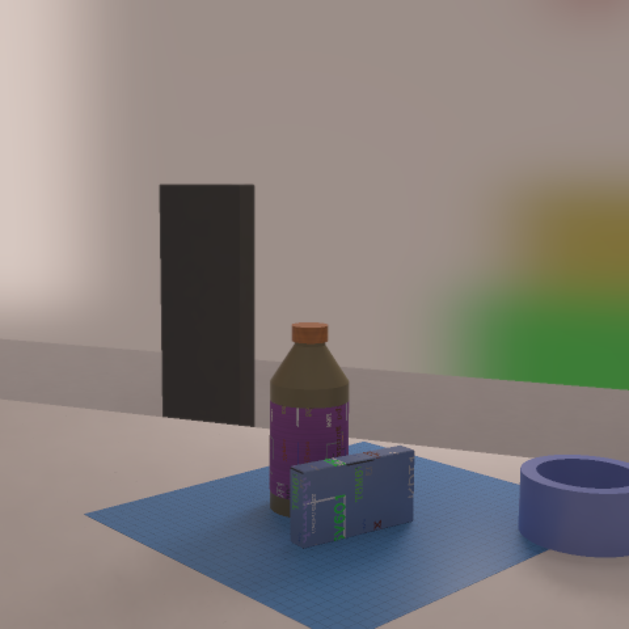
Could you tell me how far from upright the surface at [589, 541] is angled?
0 degrees

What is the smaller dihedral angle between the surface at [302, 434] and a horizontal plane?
90 degrees

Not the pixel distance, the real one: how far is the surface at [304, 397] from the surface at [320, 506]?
0.09m

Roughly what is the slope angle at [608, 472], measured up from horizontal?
90 degrees

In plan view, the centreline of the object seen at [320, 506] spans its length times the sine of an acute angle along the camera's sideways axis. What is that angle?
55 degrees

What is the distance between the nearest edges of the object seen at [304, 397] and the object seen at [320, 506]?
0.03m

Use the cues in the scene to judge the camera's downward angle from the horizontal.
8 degrees

